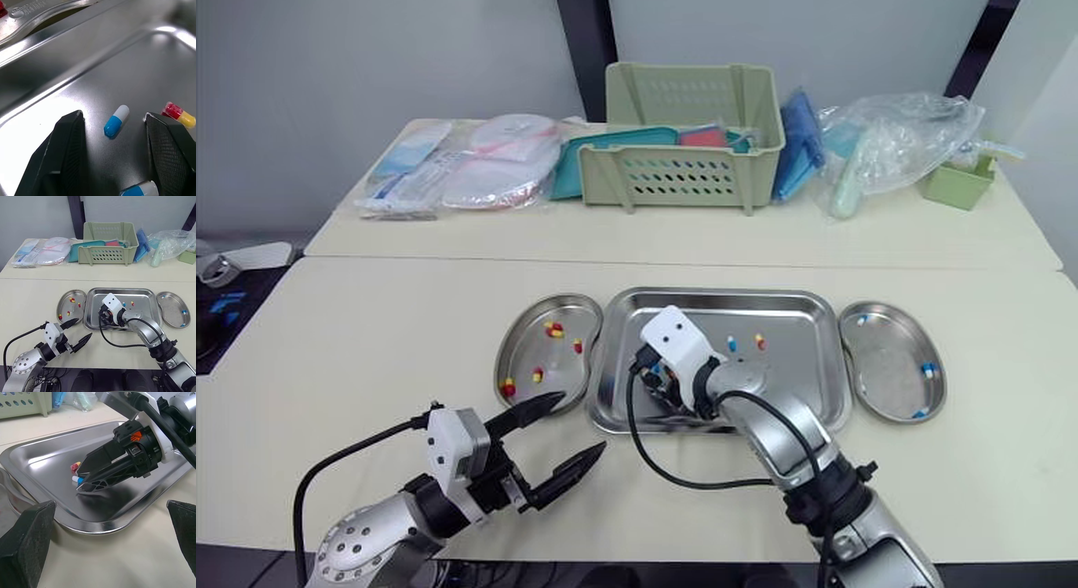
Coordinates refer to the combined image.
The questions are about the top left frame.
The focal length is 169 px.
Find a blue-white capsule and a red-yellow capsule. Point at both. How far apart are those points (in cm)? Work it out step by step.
Blue-white capsule: pixel (116, 121), depth ≈ 10.3 cm
Red-yellow capsule: pixel (180, 115), depth ≈ 10.1 cm
Offset in the image plane ≈ 3.9 cm
Depth offset = 10.3 − 10.1 = 0.2 cm
Distance = √(offset in the image plane² + depth offset²) = √(3.9² + 0.2²) = 3.9 cm
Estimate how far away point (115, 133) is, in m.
0.102
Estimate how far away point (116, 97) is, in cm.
11.5
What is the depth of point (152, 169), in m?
0.093
